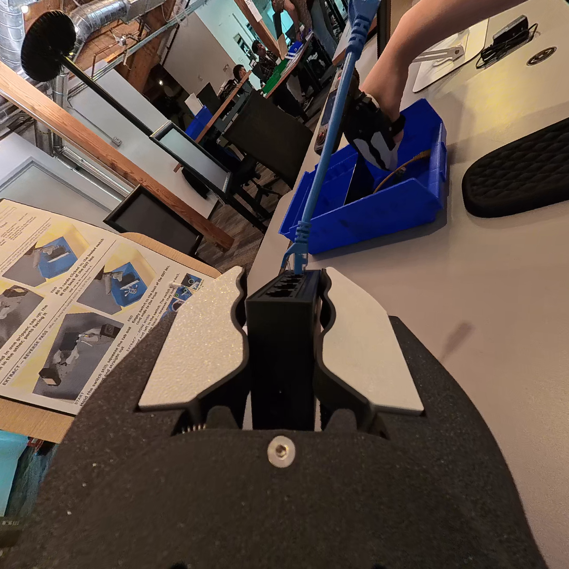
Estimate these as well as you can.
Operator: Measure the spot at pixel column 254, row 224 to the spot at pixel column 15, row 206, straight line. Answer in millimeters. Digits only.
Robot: 1783
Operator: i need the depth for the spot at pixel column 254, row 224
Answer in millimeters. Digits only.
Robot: 2171
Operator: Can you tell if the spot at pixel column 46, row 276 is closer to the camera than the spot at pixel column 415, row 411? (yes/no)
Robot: No.
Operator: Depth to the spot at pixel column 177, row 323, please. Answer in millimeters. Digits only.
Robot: 87
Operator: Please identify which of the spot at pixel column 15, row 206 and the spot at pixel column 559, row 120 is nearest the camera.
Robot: spot at pixel column 559, row 120
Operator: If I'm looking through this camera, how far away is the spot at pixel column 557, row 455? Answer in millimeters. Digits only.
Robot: 190
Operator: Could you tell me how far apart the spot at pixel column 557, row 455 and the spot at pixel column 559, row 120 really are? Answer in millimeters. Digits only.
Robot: 426
